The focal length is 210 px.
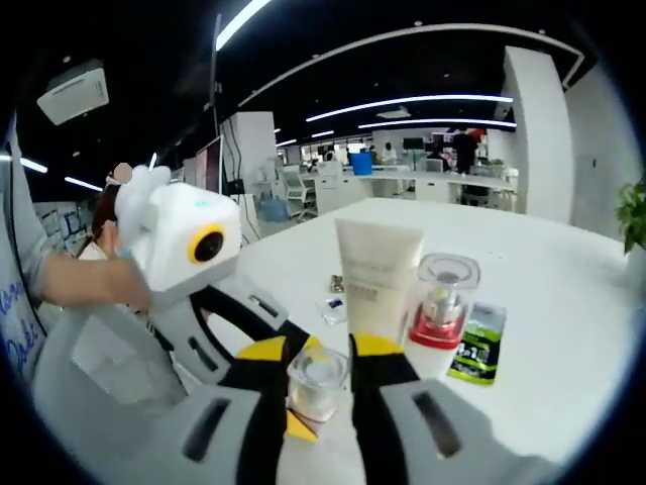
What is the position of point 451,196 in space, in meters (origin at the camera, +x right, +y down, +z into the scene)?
(1.567, -0.535, 2.157)

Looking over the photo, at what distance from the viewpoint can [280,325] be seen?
0.471 ft

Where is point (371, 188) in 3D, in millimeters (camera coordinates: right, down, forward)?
(742, -768, 2963)

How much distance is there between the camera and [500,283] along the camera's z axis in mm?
298

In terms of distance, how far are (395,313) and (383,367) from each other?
6.5 centimetres

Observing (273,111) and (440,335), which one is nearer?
(440,335)

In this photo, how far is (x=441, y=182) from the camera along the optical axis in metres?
1.972

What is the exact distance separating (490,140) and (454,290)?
5.381 m

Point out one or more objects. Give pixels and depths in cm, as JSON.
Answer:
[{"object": "cream tube", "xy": [375, 273], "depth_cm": 12.8}, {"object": "red-banded pump bottle", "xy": [442, 303], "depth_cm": 10.4}, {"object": "green sachet", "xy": [476, 342], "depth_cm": 20.2}]

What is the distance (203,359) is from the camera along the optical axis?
102mm

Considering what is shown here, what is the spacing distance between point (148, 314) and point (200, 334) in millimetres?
40

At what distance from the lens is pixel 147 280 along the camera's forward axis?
0.088m

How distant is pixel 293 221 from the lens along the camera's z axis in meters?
3.574

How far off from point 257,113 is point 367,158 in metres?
2.982

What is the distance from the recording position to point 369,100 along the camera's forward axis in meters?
3.902

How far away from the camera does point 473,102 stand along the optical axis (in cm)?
297.0

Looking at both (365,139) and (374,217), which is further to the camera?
(365,139)

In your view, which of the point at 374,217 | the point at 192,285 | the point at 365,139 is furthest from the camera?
the point at 365,139
